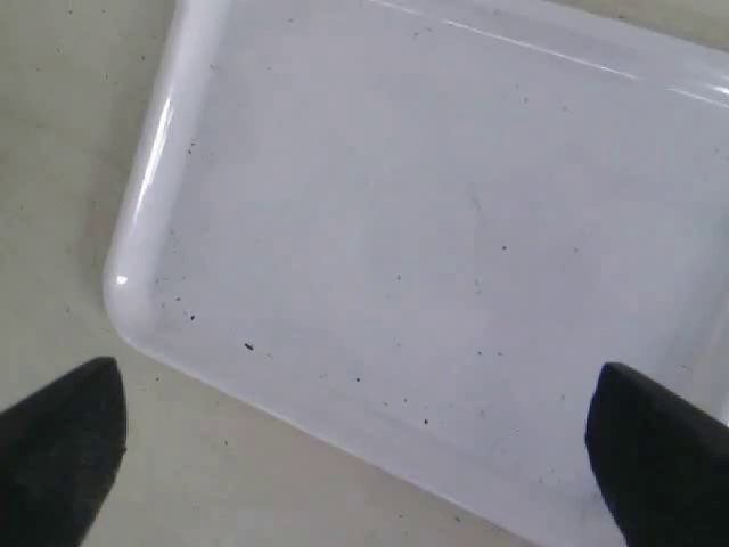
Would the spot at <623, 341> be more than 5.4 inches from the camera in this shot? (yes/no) Yes
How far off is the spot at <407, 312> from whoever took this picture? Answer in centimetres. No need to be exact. 24 centimetres
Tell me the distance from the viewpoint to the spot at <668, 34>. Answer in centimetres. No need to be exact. 20 centimetres
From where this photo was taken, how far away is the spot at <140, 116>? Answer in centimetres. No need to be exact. 26 centimetres
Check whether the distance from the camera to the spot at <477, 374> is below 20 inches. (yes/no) Yes
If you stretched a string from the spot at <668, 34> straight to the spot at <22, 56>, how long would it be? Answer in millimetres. 286 millimetres
